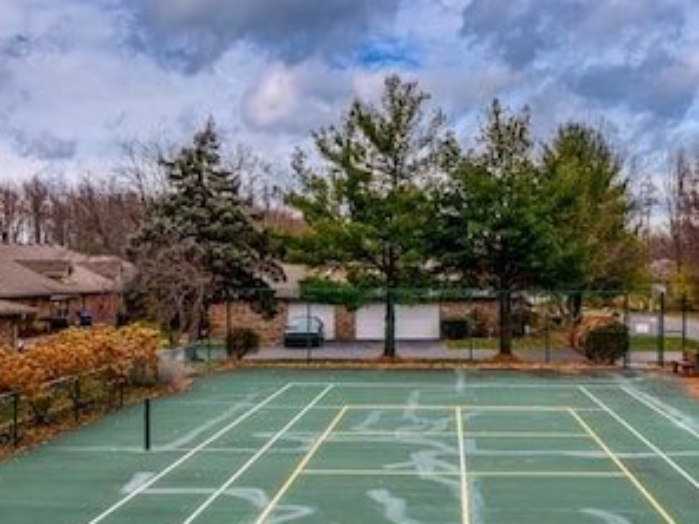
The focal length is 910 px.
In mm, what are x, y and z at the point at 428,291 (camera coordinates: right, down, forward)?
(3319, 1239, 37764)

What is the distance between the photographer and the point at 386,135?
38721 millimetres

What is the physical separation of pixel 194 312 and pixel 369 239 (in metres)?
9.21

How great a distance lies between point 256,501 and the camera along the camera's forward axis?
15358 millimetres

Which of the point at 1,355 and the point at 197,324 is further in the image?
the point at 197,324

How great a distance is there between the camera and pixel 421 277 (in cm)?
3976

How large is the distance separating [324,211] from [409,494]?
80.3 feet

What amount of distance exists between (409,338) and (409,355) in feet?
26.5

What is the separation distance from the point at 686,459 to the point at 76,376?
588 inches

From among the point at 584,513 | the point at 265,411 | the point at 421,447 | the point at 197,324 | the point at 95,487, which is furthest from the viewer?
the point at 197,324

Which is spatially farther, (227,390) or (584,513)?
(227,390)

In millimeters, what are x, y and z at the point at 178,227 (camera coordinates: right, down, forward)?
(-8007, -1577, 44684)

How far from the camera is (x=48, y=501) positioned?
1570 centimetres

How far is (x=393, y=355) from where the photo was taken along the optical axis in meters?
39.0

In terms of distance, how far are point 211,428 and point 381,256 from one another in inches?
690

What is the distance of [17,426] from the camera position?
865 inches

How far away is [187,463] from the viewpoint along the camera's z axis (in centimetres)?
1861

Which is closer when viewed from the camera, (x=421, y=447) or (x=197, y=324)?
(x=421, y=447)

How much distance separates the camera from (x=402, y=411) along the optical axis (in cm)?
2529

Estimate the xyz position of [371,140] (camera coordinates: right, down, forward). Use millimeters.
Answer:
(1010, -5109, 38910)

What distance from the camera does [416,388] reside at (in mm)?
30700

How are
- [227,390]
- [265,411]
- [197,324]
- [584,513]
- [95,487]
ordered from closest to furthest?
[584,513] → [95,487] → [265,411] → [227,390] → [197,324]

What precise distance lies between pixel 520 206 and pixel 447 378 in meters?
8.51
